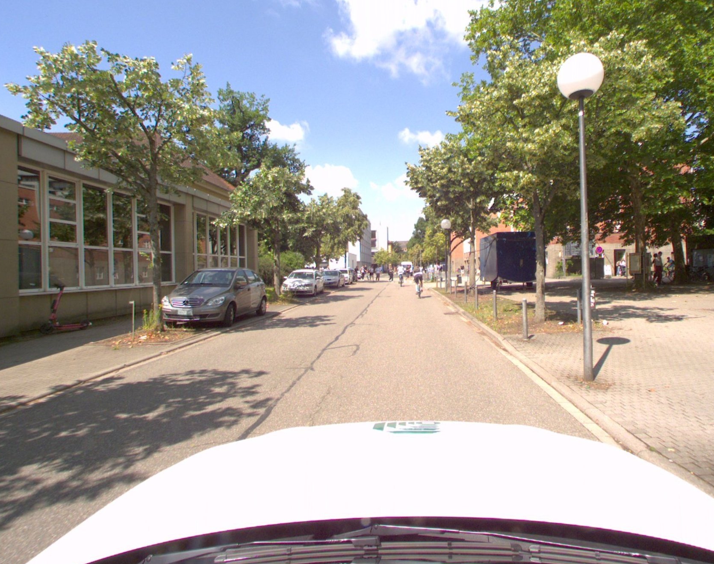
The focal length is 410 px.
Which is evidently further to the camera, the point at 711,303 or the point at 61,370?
the point at 711,303

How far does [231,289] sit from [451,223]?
1679 cm

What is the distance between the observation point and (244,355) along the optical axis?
25.4 feet

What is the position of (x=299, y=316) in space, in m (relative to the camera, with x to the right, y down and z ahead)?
(-1.83, 1.10, 14.08)

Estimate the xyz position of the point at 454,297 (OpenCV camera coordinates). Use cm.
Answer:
(440, 68, 1800)

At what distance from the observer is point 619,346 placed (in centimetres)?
655

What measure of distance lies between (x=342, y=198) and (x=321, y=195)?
14711mm

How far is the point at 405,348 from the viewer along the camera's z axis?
762 centimetres

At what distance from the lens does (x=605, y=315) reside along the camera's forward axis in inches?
383

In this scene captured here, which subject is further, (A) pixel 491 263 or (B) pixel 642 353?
(A) pixel 491 263

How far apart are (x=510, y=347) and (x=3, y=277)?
10.7 m

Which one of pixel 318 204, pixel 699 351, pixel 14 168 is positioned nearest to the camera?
pixel 699 351

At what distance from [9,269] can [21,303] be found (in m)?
0.93

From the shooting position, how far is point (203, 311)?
11045mm

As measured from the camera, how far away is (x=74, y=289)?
40.7ft

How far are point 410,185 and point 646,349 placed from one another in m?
13.4

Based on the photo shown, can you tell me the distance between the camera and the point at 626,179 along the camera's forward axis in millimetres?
16274

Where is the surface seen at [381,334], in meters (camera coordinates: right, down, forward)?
(0.60, 1.16, 9.31)

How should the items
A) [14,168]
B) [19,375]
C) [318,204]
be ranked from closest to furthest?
[19,375]
[14,168]
[318,204]

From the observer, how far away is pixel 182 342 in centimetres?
929

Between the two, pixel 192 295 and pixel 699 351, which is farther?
pixel 192 295

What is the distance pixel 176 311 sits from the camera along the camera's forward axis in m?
11.2

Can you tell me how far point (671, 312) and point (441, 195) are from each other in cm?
988
